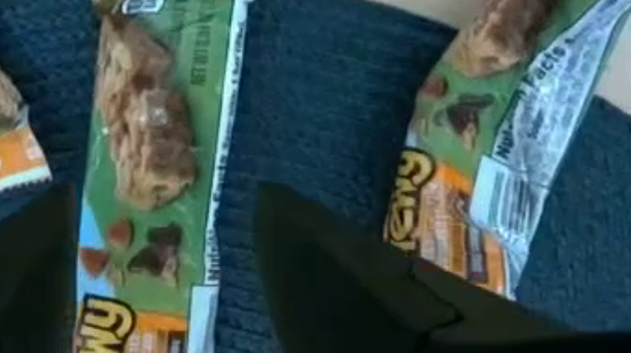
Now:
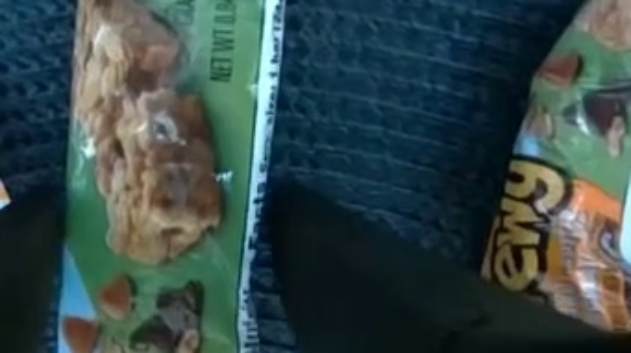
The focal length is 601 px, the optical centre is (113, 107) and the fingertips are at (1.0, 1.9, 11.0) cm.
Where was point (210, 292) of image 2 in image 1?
[185, 232]
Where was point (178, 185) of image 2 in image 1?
[166, 155]
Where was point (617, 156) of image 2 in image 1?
[470, 149]
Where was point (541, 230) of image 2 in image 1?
[415, 196]
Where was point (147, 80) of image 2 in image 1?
[147, 82]
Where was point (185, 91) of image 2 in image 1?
[173, 90]
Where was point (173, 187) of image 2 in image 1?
[162, 156]
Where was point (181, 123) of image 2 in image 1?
[169, 112]
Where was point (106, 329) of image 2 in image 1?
[112, 256]
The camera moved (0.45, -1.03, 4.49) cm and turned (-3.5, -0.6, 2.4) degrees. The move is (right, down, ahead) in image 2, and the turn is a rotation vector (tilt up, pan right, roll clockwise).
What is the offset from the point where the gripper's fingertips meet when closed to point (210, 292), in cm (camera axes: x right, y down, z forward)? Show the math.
In image 1: (185, 232)
Lens distortion: small
Without the rotation = (185, 232) rotated by (3.5, 0.6, -2.4) degrees = (195, 191)
Shift in y = 191 - 292 = -101 px
Pixels from centre = 191 - 107 = 84 px
Depth = (focal length · move down - pixels from centre · move ahead) / shift = (601 · (-1.03) - 84 · 4.49) / (-101) = (-619.03 - 377.16) / (-101) = -996.19 / (-101) = 9.9 cm
Right of the camera = (x - centre x) · depth / focal length = (210 - 113) · 9.9 / 601 = 1.6 cm
Down from the camera = (y - centre y) · depth / focal length = (292 - 107) · 9.9 / 601 = 3.0 cm
Offset = (right, down, depth) - fingertips = (1.6, 3.0, 9.9) - (1.0, 1.9, 11.0) = (0.6, 1.1, -1.1) cm
Between the fingers? yes
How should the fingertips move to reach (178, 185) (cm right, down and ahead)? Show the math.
In image 1: (166, 155)
Lens distortion: small
Without the rotation = (166, 155) rotated by (3.5, 0.6, -2.4) degrees = (173, 116)
Shift in y = 116 - 185 = -69 px
Pixels from centre = 116 - 107 = 9 px
Depth = (focal length · move down - pixels from centre · move ahead) / shift = (601 · (-1.03) - 9 · 4.49) / (-69) = (-619.03 - 40.41) / (-69) = -659.44 / (-69) = 9.6 cm
Right of the camera = (x - centre x) · depth / focal length = (178 - 113) · 9.6 / 601 = 1.0 cm
Down from the camera = (y - centre y) · depth / focal length = (185 - 107) · 9.6 / 601 = 1.2 cm
Offset = (right, down, depth) - fingertips = (1.0, 1.2, 9.6) - (1.0, 1.9, 11.0) = (0.0, -0.7, -1.4) cm
Between the fingers? maybe
